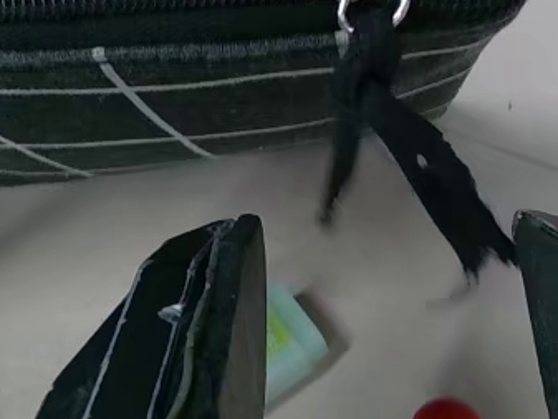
Between the point at x=47, y=45 and the point at x=380, y=297, the lens is nearest to the point at x=47, y=45.
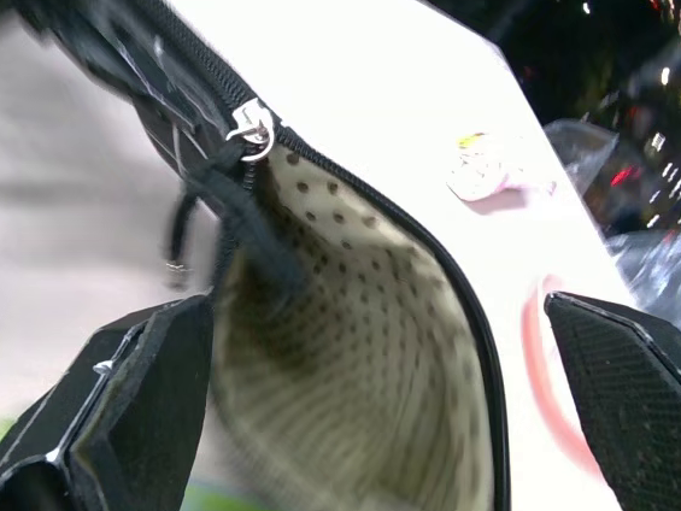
Between the point at x=6, y=187 and the point at x=518, y=170, the lens is nearest to the point at x=6, y=187.
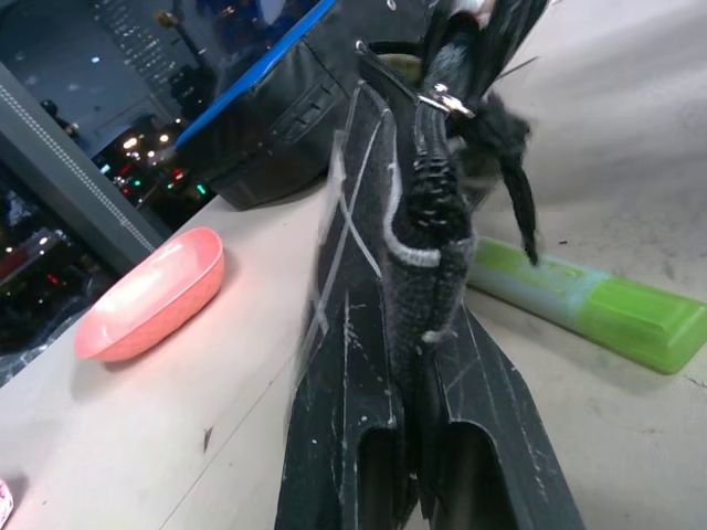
Between the point at x=393, y=285 and the point at x=628, y=210, the lens is nearest to the point at x=393, y=285.
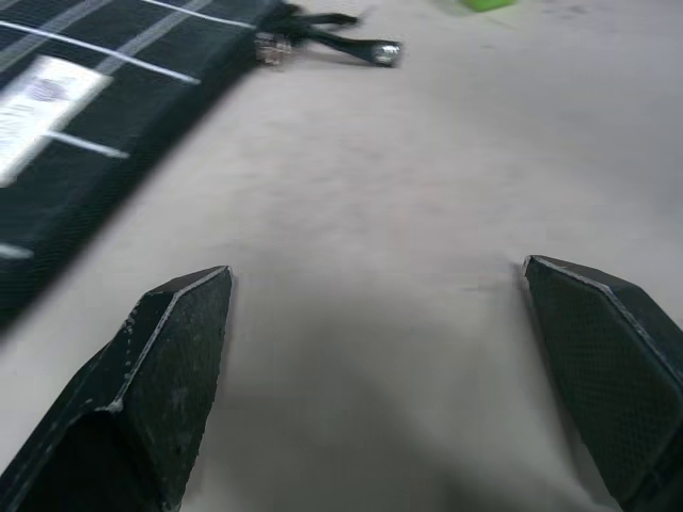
Between the point at x=322, y=24 and the point at x=96, y=74, the lens is nearest to the point at x=96, y=74.
